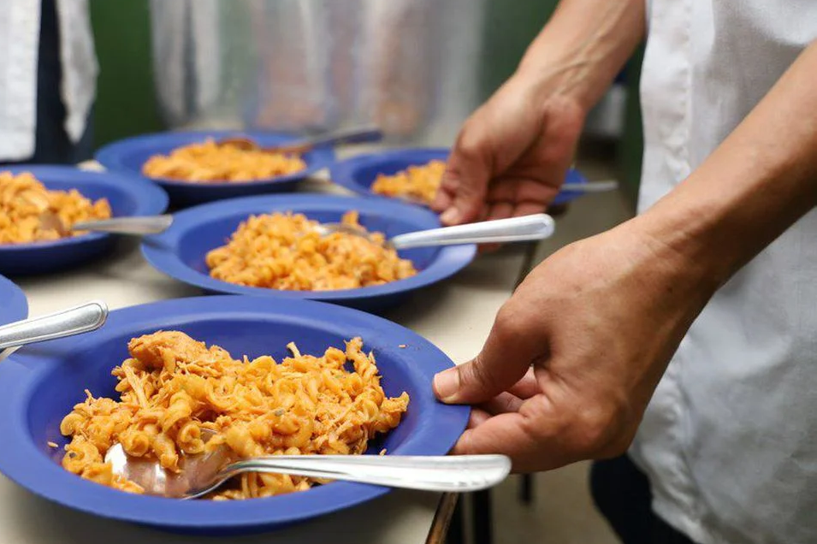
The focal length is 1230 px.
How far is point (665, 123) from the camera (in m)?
0.749
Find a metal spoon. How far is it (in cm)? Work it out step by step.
Location: (311, 465)
Opposite edges: (114, 471), (510, 469)
Apparent size = sqrt((510 - 114)^2 + (471 - 469)^2) = 396 px
Real size ≈ 16.3 cm
Depth = focal length * real size / apparent size = 1230 * 16.3 / 396 = 50.6 cm
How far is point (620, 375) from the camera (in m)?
0.529
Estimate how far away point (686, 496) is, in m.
0.751
